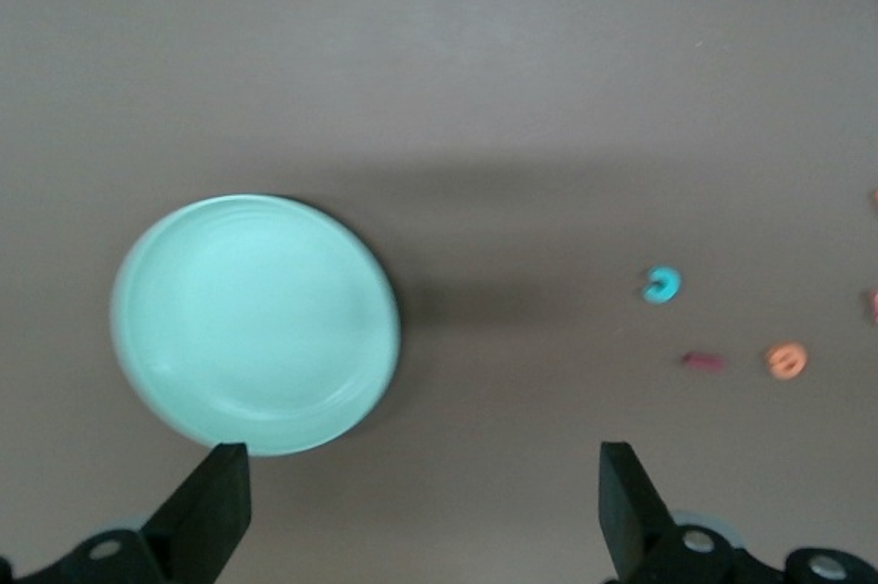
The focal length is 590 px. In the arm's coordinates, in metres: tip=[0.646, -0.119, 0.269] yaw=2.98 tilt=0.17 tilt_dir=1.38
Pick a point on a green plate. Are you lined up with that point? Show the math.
Green plate: pixel (256, 330)
Spot straight below the gripper: (450, 221)
Error right in the image ≈ -0.147 m
Error up in the image ≈ -0.079 m
Image right, in the arm's axes = (cos(yaw), sin(yaw)) = (cos(2.98), sin(2.98)) = (-0.987, 0.161)
Image up, in the arm's axes = (-sin(yaw), cos(yaw)) = (-0.161, -0.987)
Move = error right · image right + error up · image up = -0.147 · (-0.987, 0.161) + (-0.079) · (-0.161, -0.987) = (0.158, 0.054) m
Target = tip + move = (0.646, -0.119) + (0.158, 0.054) = (0.804, -0.065) m
Length of the move = √(0.158² + 0.054²) = 0.167 m
Lined up (within 0.02 m)? 0.167 ≥ 0.02, so no
